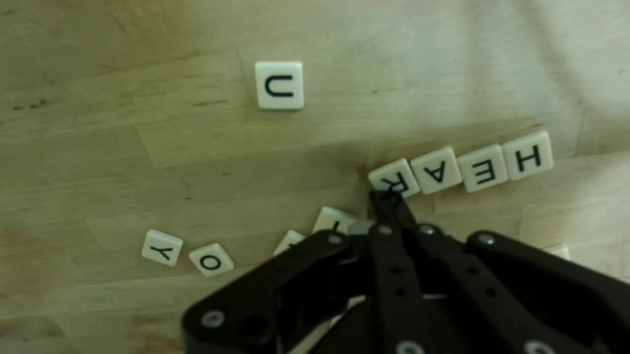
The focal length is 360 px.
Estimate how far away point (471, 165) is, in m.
0.160
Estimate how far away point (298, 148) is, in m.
0.163
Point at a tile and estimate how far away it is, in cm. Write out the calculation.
Position in the image: (434, 166)
Edges: (416, 178), (457, 163)
Size in pixels = sqrt((457 - 416)^2 + (178 - 163)^2) = 44 px
Real size ≈ 1.9 cm
Depth = focal length * real size / size in pixels = 360 * 1.9 / 44 = 15.5 cm
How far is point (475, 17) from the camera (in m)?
0.132
